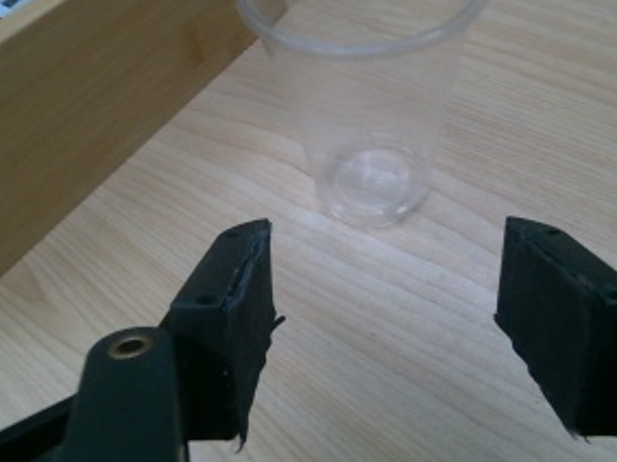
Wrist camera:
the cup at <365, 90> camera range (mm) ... 136
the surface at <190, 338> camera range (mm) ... 69
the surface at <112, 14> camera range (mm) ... 196
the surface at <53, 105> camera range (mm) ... 193
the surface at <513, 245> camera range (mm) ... 86
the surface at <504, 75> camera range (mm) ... 230
